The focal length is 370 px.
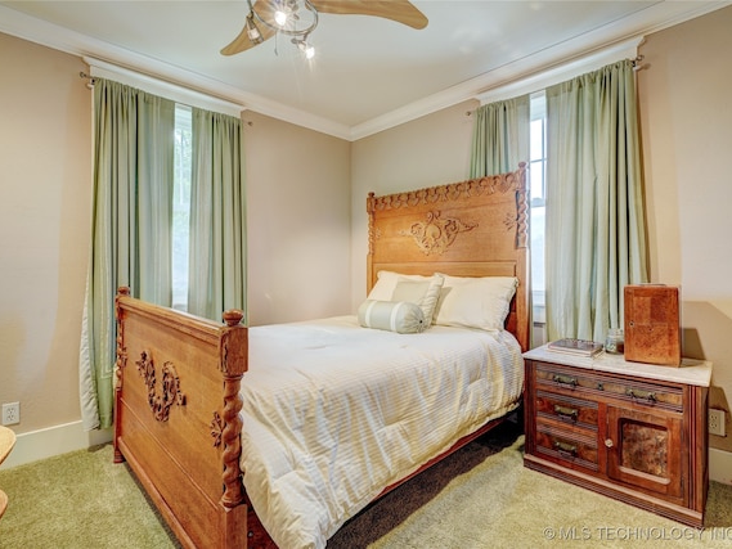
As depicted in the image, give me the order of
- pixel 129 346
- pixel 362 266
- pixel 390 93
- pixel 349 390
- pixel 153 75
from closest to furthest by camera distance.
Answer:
pixel 349 390 → pixel 129 346 → pixel 153 75 → pixel 390 93 → pixel 362 266

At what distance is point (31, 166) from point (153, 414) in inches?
70.6

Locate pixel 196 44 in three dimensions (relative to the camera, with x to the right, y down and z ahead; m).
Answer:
(-1.15, -1.56, 2.51)

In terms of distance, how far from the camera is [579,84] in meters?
2.47

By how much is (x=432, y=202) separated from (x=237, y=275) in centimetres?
179

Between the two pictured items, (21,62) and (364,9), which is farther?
(21,62)

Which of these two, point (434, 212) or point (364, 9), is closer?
point (364, 9)

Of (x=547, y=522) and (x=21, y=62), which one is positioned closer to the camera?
(x=547, y=522)

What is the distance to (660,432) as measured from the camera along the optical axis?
5.74 feet

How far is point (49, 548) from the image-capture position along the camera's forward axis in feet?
5.06

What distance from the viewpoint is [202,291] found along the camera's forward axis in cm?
291

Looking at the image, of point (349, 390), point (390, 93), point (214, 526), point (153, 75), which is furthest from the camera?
point (390, 93)

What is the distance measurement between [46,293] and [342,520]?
7.59ft

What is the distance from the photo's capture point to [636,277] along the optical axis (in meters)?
2.18

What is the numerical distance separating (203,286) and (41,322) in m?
0.98

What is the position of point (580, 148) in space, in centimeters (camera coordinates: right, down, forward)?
(142, -83, 245)

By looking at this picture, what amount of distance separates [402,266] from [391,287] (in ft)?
1.33

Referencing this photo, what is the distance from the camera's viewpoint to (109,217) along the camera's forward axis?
2.47 metres

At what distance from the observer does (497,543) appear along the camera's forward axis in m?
1.56

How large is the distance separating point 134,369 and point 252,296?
4.40 ft

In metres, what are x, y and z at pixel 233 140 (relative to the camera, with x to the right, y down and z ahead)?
(-1.12, -1.13, 3.13)

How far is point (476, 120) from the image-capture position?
301 centimetres

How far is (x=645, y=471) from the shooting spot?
5.86 ft
